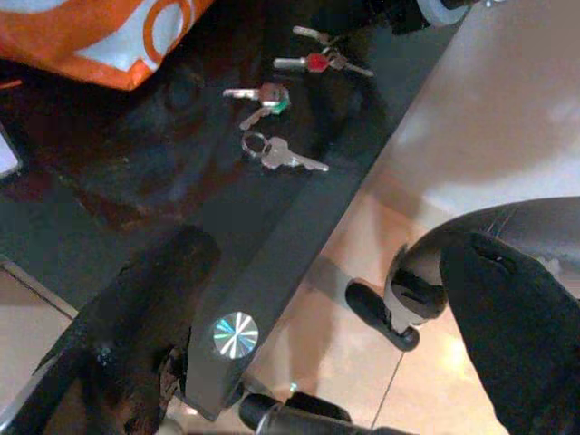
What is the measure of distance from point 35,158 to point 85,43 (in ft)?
0.31

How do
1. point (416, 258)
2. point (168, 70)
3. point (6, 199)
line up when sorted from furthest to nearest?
point (416, 258) → point (168, 70) → point (6, 199)

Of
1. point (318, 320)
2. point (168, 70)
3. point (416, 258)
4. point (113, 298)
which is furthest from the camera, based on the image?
point (318, 320)

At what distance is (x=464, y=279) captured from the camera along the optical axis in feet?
0.29

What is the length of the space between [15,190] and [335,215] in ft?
0.78

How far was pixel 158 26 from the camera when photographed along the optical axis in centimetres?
28.9

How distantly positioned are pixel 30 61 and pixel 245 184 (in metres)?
0.19

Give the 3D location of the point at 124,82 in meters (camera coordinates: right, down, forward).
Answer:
(-0.138, -0.113, 0.300)

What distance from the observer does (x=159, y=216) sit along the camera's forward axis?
0.886 ft

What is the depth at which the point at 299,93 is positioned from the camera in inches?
12.91

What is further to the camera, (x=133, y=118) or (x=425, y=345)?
(x=425, y=345)

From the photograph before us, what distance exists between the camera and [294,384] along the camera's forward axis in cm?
73.8

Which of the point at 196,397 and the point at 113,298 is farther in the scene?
the point at 196,397

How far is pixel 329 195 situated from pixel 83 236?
183mm

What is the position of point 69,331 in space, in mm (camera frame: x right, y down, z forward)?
(-37, 19, 61)

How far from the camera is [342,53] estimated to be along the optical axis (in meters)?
0.35

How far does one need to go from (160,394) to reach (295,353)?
2.382 ft

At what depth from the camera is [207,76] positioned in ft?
1.07

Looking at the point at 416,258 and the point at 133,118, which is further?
the point at 416,258

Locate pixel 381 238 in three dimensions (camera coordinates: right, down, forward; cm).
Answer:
(20.7, 4.8, 85.7)

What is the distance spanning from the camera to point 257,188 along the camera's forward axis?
0.29 m

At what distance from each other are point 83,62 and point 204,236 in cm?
26.0

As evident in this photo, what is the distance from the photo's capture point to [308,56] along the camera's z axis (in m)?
0.34
